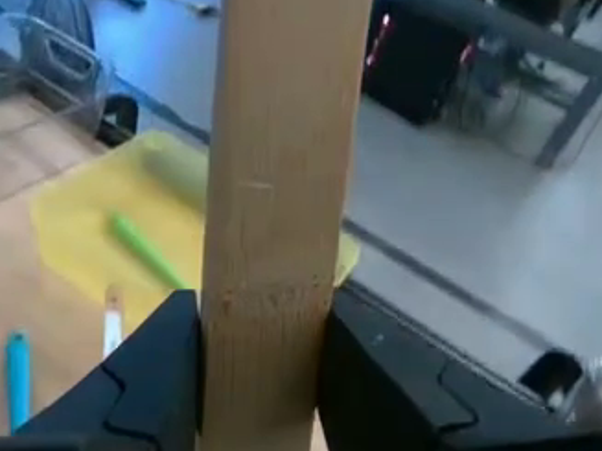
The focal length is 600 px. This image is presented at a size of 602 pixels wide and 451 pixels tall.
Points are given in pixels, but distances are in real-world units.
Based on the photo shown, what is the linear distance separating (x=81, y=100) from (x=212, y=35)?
260.2 cm

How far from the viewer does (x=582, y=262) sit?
2.59 meters

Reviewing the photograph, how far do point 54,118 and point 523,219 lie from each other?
2.35m

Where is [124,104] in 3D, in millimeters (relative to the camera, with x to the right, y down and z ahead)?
(-218, -149, 708)

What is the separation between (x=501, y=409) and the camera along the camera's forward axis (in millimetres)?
68

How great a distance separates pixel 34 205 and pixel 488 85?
296.2 centimetres

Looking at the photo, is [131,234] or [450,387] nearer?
[450,387]

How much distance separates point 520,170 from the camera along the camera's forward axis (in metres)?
3.02

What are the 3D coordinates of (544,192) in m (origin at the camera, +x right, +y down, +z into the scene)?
(1.090, -0.155, 2.938)

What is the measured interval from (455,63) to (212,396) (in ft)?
9.69

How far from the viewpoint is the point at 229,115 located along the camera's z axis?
82mm

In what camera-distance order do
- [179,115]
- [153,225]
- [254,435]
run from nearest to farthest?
[254,435], [153,225], [179,115]

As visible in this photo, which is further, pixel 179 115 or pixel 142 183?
pixel 179 115

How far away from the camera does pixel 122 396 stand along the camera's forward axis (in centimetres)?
6.5

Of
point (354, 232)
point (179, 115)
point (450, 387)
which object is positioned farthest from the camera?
point (179, 115)

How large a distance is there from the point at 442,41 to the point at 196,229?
2.48 metres

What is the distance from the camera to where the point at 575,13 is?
2.87 meters

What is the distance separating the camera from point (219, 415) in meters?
0.09

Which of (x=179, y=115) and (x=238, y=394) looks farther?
(x=179, y=115)

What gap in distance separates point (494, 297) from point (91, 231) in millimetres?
1879

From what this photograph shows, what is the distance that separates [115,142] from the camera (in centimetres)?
68.1

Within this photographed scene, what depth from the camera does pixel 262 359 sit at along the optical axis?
0.09m

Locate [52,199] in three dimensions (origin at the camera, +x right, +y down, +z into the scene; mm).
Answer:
(-221, -23, 504)
